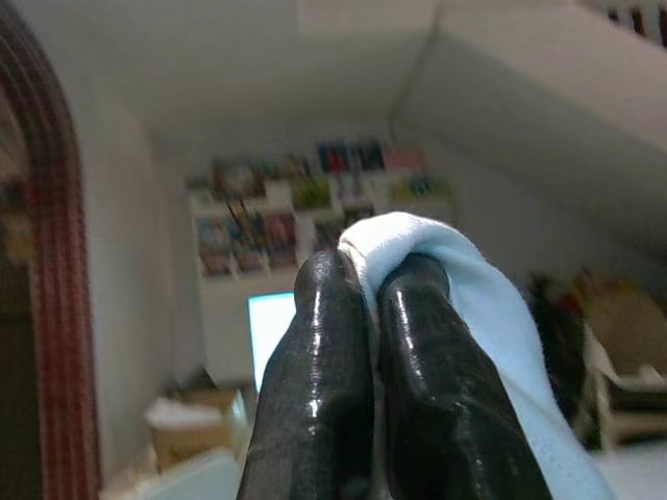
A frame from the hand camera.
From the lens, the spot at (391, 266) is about 8 centimeters away.
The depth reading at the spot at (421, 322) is 7 centimeters.
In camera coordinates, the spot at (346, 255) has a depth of 8 centimeters.
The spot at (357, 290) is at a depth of 8 centimeters.
